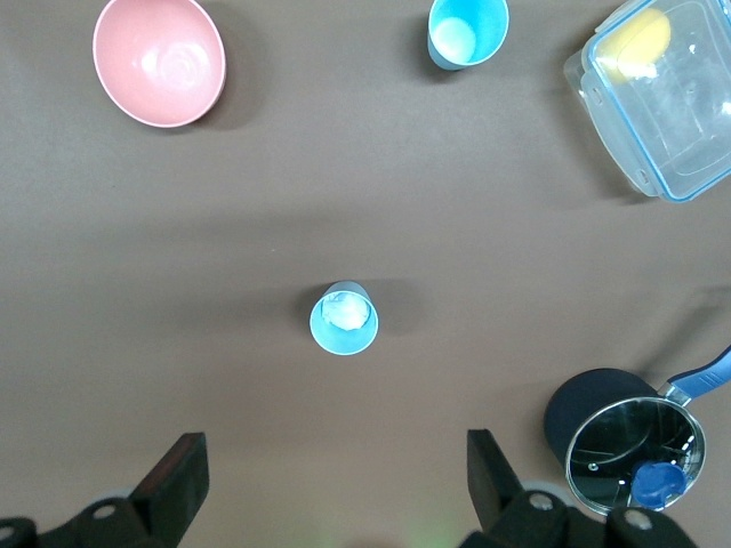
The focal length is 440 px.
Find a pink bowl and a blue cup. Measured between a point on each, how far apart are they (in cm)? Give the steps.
Pink bowl: at (158, 48), depth ~ 49.0 cm
Blue cup: at (344, 319), depth ~ 56.0 cm
Difference across the image ~ 37.1 cm
Depth difference = 56.0 - 49.0 = 7.0 cm
Distance = sqrt(difference across the image**2 + depth difference**2) = sqrt(37.1**2 + 7.0**2) = 37.8 cm
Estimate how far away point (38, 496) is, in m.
0.66
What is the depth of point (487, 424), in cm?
62.6
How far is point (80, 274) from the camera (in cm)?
57.0
